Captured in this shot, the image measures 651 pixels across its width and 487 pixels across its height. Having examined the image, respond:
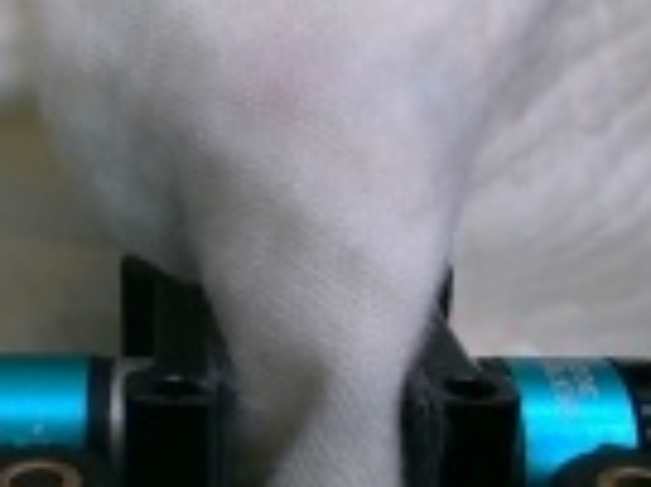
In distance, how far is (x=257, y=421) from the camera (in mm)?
89

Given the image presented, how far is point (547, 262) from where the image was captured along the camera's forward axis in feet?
0.446

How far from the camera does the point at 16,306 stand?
0.396 ft

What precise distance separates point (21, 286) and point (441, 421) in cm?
5.9

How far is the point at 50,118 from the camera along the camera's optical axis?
9.9cm

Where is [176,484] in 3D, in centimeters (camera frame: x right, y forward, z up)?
(-1.2, 8.0, -1.9)

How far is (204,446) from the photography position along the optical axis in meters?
0.079

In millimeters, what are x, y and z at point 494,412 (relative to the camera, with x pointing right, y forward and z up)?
(12, 82, -13)

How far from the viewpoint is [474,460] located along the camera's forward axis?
0.082m

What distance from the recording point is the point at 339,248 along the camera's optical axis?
0.292ft

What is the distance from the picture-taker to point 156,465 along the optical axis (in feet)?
0.261

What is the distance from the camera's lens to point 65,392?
0.081 metres

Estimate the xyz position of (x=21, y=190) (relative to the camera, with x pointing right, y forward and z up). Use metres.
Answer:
(-0.034, 0.114, 0.006)
